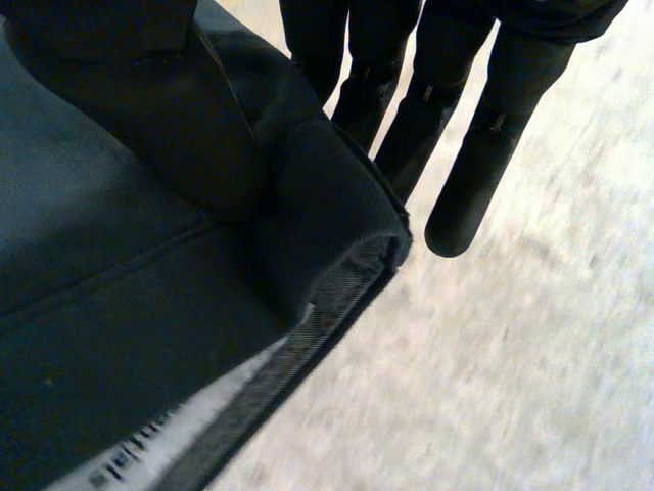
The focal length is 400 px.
est. distance point (622,441) to point (580,262) (m) ... 0.22
sensor-to-point (605,295) distance (m) ... 0.52
Euclidean distance point (480,458) to point (563,139) (m) ... 0.45
distance from camera to point (474,269) (m) ... 0.56
range point (605,295) to point (404,362) (m) ... 0.28
